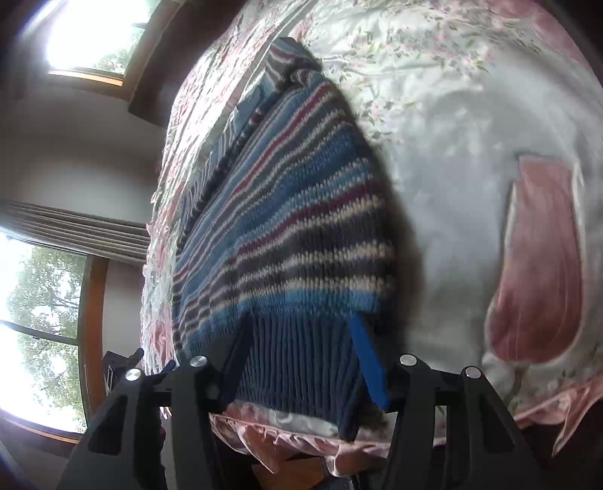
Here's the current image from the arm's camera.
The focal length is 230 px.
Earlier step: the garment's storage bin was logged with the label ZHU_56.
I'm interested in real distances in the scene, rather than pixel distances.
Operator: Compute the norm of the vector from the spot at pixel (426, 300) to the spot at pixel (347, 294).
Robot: 0.048 m
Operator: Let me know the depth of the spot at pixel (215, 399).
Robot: 0.062 m
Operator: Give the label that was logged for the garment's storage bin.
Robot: The storage bin's label was ZHU_56.
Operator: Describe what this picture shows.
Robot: A striped knitted garment lies on a shiny floral bedspread with pink trim, with black gripper parts in the foreground and bright windows to the left.
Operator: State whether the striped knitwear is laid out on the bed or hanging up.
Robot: Laid out on the bed
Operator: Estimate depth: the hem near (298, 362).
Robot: 0.162 m
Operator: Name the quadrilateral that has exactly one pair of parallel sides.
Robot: A trapezoid (trapezium)
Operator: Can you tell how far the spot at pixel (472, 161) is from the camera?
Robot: 0.088 m
